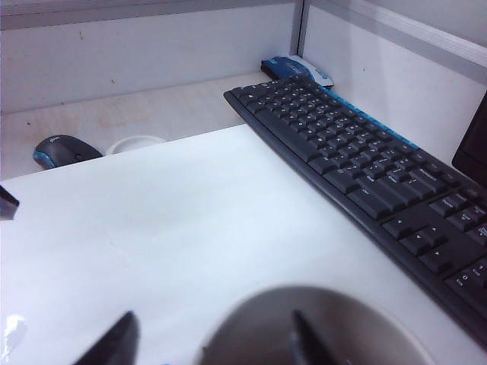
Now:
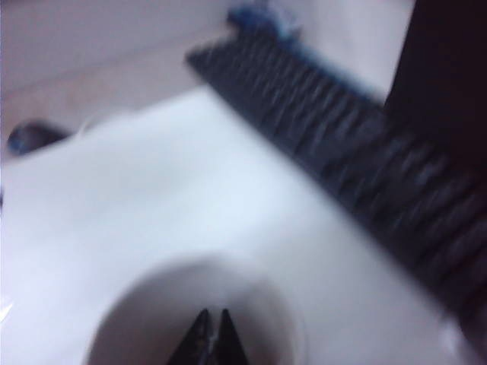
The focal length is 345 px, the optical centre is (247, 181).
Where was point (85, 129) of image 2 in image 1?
[114, 150]
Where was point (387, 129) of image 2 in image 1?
[439, 184]
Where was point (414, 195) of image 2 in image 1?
[477, 253]
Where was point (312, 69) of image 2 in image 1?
[355, 118]
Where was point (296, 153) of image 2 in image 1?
[346, 196]
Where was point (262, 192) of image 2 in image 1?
[307, 233]
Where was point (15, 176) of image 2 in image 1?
[43, 187]
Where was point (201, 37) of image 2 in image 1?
[234, 79]
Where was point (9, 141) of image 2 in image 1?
[35, 153]
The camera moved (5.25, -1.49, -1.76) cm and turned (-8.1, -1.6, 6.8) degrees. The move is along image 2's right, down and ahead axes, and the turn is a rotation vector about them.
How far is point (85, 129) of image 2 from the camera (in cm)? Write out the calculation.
In image 1: (114, 150)
Lens distortion: small
Without the rotation = (114, 150) rotated by (8.1, 1.6, -6.8) degrees = (117, 116)
Shift in x = 117 − 85 = 32 px
Pixels from centre = 117 − 247 = -130 px
Depth = (focal length × move right − pixels from centre × move ahead) ÷ shift = (345 × 5.25 − (-130) × (-1.76)) ÷ 32 = (1811.25 − 228.8) ÷ 32 = 1582.45 ÷ 32 = 49.5 cm
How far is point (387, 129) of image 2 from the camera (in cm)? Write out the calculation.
In image 1: (439, 184)
Lens distortion: small
Without the rotation = (439, 184) rotated by (8.1, 1.6, -6.8) degrees = (451, 111)
Shift in x = 451 − 387 = 64 px
Pixels from centre = 451 − 247 = 204 px
Depth = (focal length × move right − pixels from centre × move ahead) ÷ shift = (345 × 5.25 − 204 × (-1.76)) ÷ 64 = (1811.25 − (-359.04)) ÷ 64 = 2170.29 ÷ 64 = 33.9 cm
